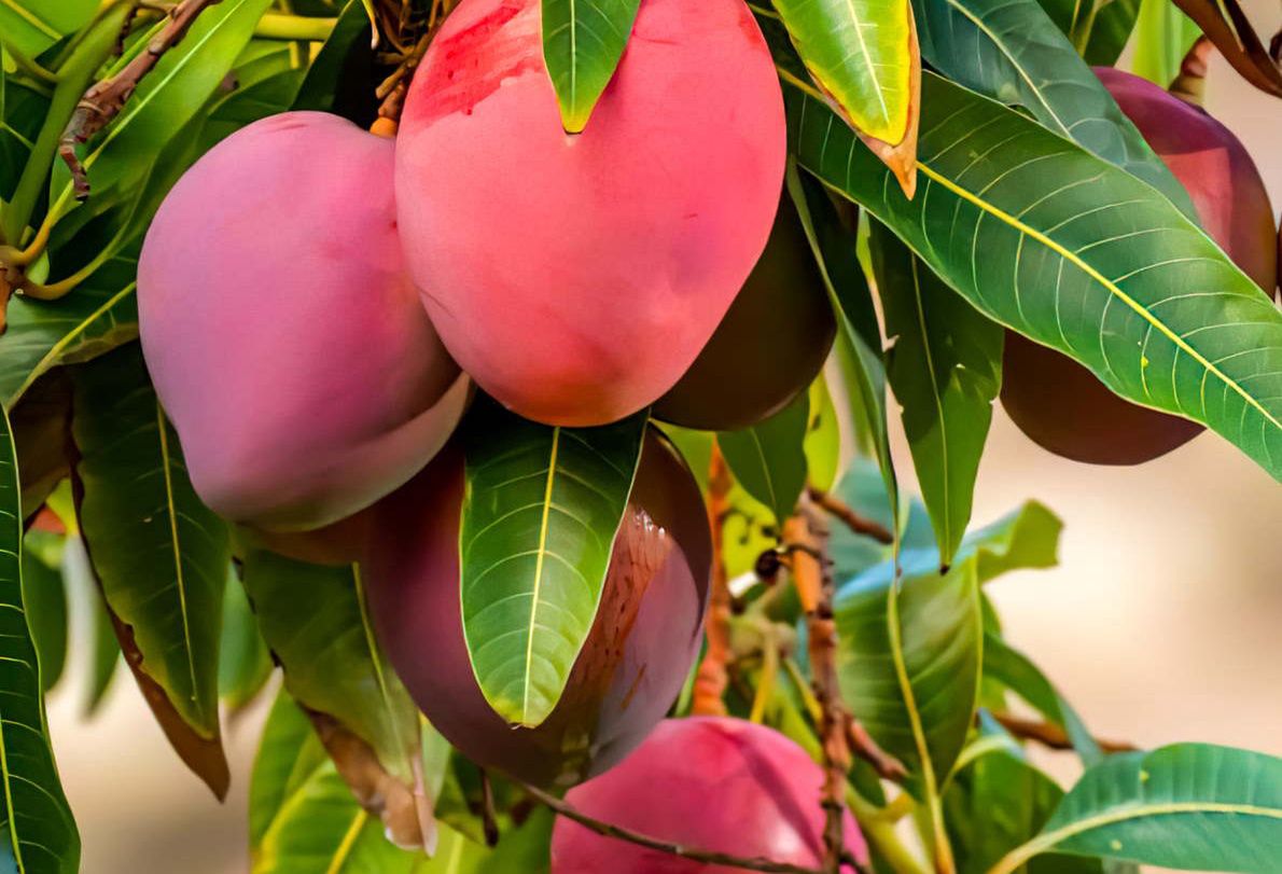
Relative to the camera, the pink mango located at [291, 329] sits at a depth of 57.8 centimeters.
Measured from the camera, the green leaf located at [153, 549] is 67.5 centimeters away.
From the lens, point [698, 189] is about 55.1 centimeters away.
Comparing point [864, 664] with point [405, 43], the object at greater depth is point [864, 664].
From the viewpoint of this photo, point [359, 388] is 58.1 centimeters away.
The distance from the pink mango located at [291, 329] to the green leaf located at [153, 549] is 12.8 centimeters.
